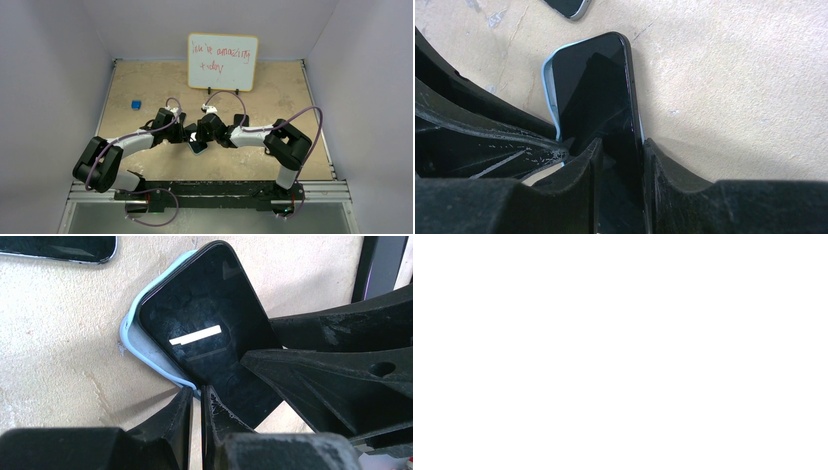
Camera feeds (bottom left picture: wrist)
left/right distance from the fingertips to the phone case near [142, 340]
Tell me briefly.
=> Just about 1.3 inches left.
Give the along-axis distance from the fingertip plane to the phone case near [142, 340]. Tell me briefly.
=> Still 0.5 inches.
